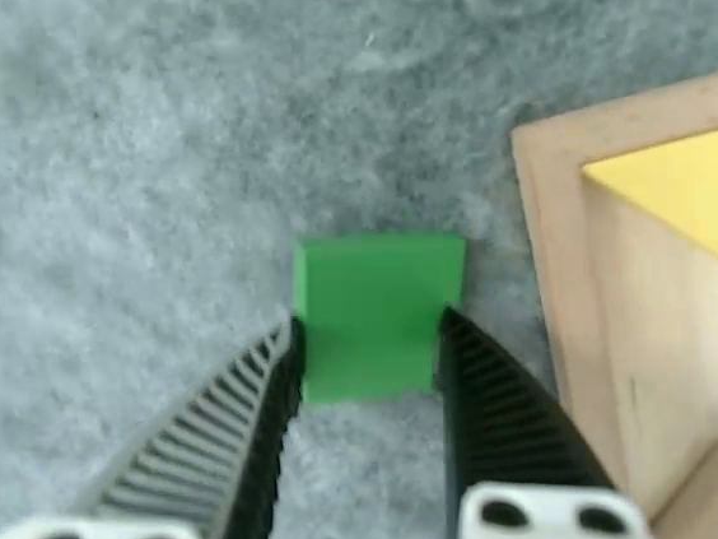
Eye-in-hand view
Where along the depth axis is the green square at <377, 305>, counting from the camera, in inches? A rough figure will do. 4 in
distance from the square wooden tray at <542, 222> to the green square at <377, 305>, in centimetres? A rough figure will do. 4 cm
